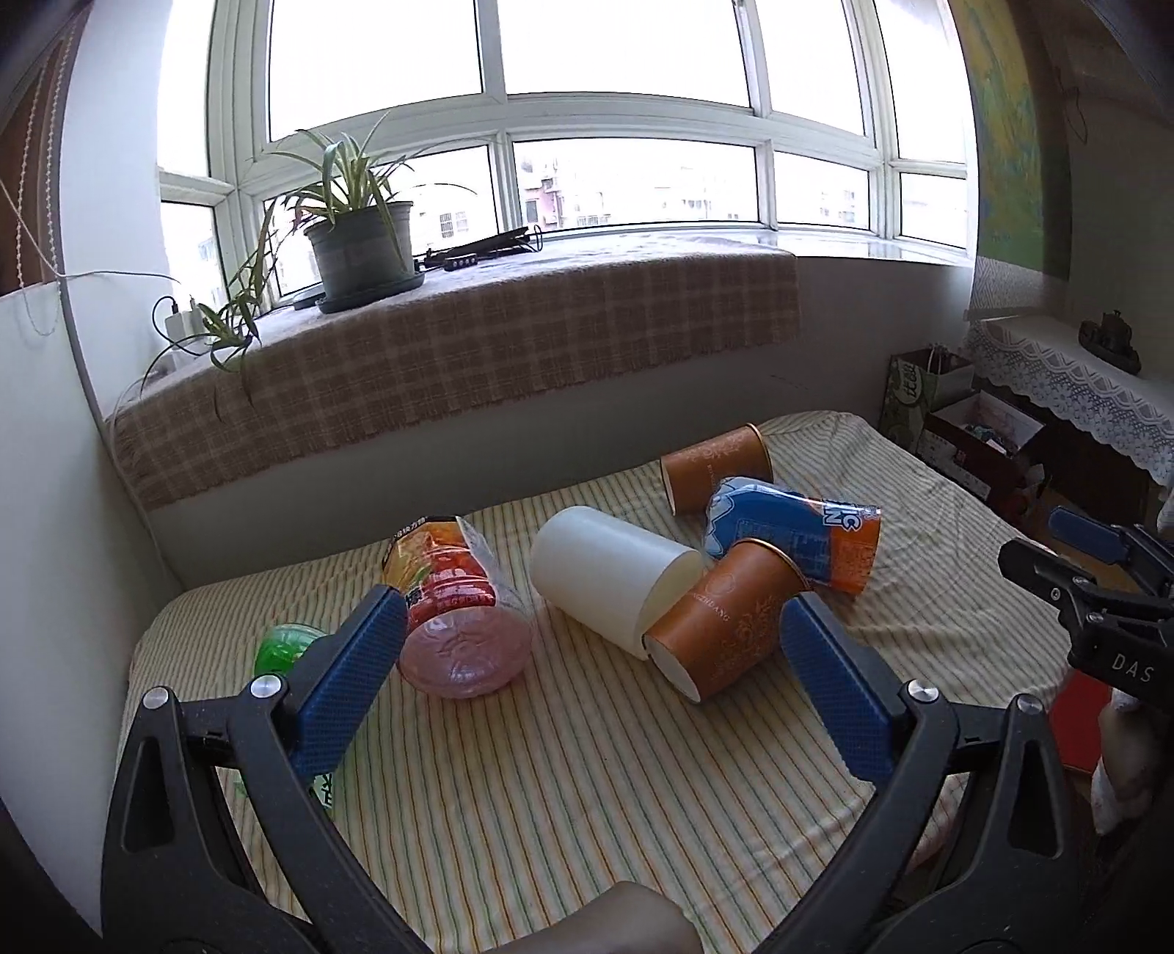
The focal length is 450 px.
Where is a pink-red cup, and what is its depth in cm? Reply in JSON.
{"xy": [456, 610], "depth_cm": 21.3}
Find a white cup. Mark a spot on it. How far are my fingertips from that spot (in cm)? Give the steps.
Where the fingertips would meet: at (588, 584), depth ~ 13.1 cm
White cup: at (610, 580), depth ~ 24.6 cm
Forward = object depth - fingertip depth = 24.6 - 13.1 = 11.5 cm
Right of the fingertips ~ 1.2 cm
Down from the fingertips ~ 2.9 cm
Distance = sqrt(forward**2 + right**2 + down**2) = sqrt(11.5**2 + 1.2**2 + 2.9**2) = 11.9 cm
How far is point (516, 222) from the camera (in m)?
1.078
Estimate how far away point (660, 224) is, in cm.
121.9
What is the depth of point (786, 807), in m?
0.166
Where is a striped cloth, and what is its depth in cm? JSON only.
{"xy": [588, 793], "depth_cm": 19.2}
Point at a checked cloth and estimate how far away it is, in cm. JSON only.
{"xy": [478, 353], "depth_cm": 45.3}
